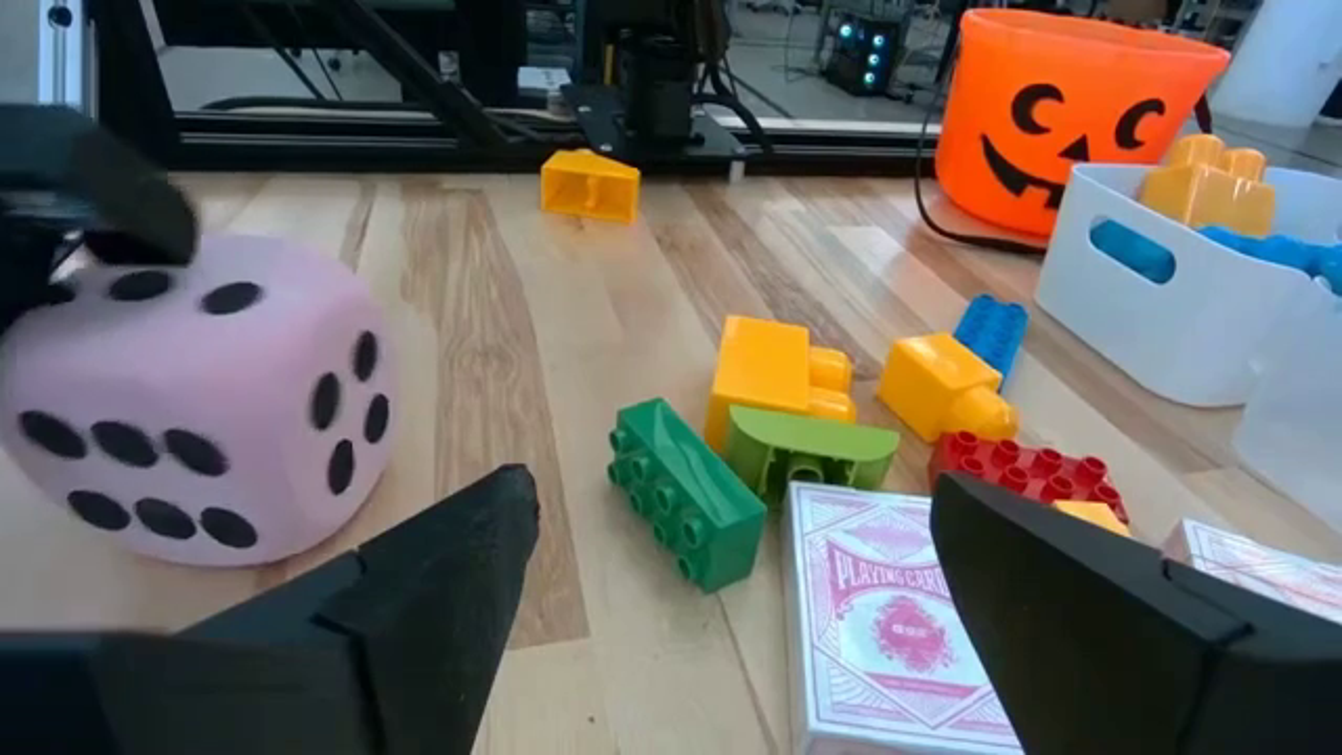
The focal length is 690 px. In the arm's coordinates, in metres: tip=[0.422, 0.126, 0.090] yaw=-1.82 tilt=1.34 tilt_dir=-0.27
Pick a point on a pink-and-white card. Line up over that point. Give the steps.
Pink-and-white card: at (892, 691)
Going straight down, the gripper lands: below the image
Error right in the image ≈ 0.056 m
Error up in the image ≈ 0.024 m
Image right, in the arm's axes = (cos(yaw), sin(yaw)) = (cos(-1.82), sin(-1.82)) = (-0.247, -0.969)
Image up, in the arm's axes = (-sin(yaw), cos(yaw)) = (0.969, -0.247)
Move = error right · image right + error up · image up = 0.056 · (-0.247, -0.969) + 0.024 · (0.969, -0.247) = (0.009, -0.060) m
Target = tip + move = (0.422, 0.126) + (0.009, -0.060) = (0.431, 0.066) m
Distance to move = √(0.009² + (-0.060)²) = 0.061 m
Lined up before moving (within 0.02 m)? 0.061 ≥ 0.02, so no
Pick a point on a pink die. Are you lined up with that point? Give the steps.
Pink die: at (198, 399)
Going straight down, the gripper lands: below the image
Error right in the image ≈ -0.128 m
Error up in the image ≈ 0.059 m
Image right, in the arm's axes = (cos(yaw), sin(yaw)) = (cos(-1.82), sin(-1.82)) = (-0.247, -0.969)
Image up, in the arm's axes = (-sin(yaw), cos(yaw)) = (0.969, -0.247)
Move = error right · image right + error up · image up = -0.128 · (-0.247, -0.969) + 0.059 · (0.969, -0.247) = (0.089, 0.109) m
Target = tip + move = (0.422, 0.126) + (0.089, 0.109) = (0.511, 0.235) m
Distance to move = √(0.089² + 0.109²) = 0.141 m
Lined up (within 0.02 m)? 0.141 ≥ 0.02, so no
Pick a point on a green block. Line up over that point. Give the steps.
Green block: at (686, 493)
Going straight down, the gripper lands: below the image
Error right in the image ≈ 0.000 m
Error up in the image ≈ 0.080 m
Image right, in the arm's axes = (cos(yaw), sin(yaw)) = (cos(-1.82), sin(-1.82)) = (-0.247, -0.969)
Image up, in the arm's axes = (-sin(yaw), cos(yaw)) = (0.969, -0.247)
Move = error right · image right + error up · image up = 0.000 · (-0.247, -0.969) + 0.080 · (0.969, -0.247) = (0.078, -0.020) m
Target = tip + move = (0.422, 0.126) + (0.078, -0.020) = (0.500, 0.106) m
Distance to move = √(0.078² + (-0.020)²) = 0.081 m
Lined up before moving (within 0.02 m)? 0.081 ≥ 0.02, so no
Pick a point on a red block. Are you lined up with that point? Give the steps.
Red block: at (1045, 475)
Going straight down, the gripper lands: below the image
Error right in the image ≈ 0.139 m
Error up in the image ≈ 0.114 m
Image right, in the arm's axes = (cos(yaw), sin(yaw)) = (cos(-1.82), sin(-1.82)) = (-0.247, -0.969)
Image up, in the arm's axes = (-sin(yaw), cos(yaw)) = (0.969, -0.247)
Move = error right · image right + error up · image up = 0.139 · (-0.247, -0.969) + 0.114 · (0.969, -0.247) = (0.076, -0.163) m
Target = tip + move = (0.422, 0.126) + (0.076, -0.163) = (0.498, -0.037) m
Distance to move = √(0.076² + (-0.163)²) = 0.180 m
Lined up (within 0.02 m)? 0.180 ≥ 0.02, so no
